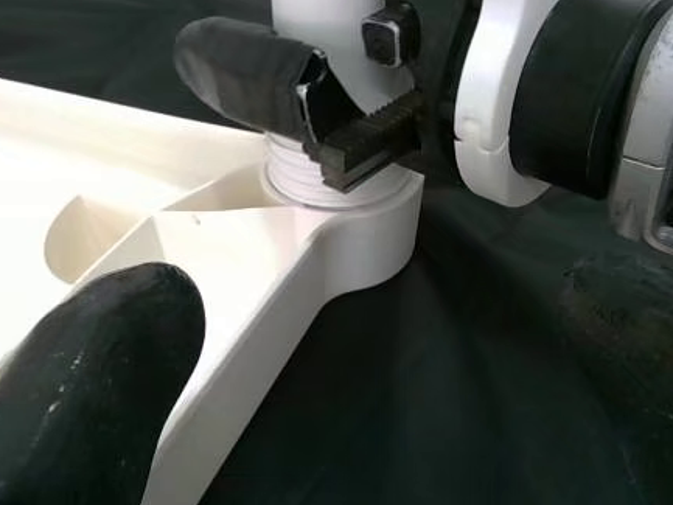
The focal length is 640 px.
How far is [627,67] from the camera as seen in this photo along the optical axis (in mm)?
128

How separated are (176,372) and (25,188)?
20.1 centimetres

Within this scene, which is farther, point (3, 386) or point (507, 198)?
point (507, 198)

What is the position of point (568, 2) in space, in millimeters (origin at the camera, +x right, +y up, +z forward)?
(51, 55, 139)

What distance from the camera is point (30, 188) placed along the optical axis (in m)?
0.256

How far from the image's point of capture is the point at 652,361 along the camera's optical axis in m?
0.079

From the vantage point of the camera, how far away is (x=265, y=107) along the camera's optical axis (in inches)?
7.32

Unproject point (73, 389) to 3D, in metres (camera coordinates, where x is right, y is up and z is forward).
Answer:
(-0.027, -0.014, 0.064)

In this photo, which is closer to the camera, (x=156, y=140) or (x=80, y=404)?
(x=80, y=404)

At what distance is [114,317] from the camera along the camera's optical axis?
0.076 m

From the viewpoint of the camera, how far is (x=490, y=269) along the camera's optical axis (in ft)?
0.753

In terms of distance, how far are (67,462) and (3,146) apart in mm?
260

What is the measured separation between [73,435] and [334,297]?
165 mm

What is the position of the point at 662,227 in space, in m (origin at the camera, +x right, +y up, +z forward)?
(0.074, 0.006, 0.144)

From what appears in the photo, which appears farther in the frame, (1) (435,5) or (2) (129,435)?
(1) (435,5)

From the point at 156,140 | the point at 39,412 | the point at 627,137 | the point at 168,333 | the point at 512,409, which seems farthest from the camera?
the point at 156,140

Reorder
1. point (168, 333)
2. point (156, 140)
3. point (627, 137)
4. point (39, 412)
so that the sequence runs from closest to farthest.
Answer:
point (39, 412)
point (168, 333)
point (627, 137)
point (156, 140)

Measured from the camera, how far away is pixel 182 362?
93 millimetres

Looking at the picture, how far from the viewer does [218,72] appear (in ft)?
0.640

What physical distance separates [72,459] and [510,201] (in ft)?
0.452

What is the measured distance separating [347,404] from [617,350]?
0.114 meters

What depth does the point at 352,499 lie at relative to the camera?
16.7 cm

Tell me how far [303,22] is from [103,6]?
28.0 centimetres
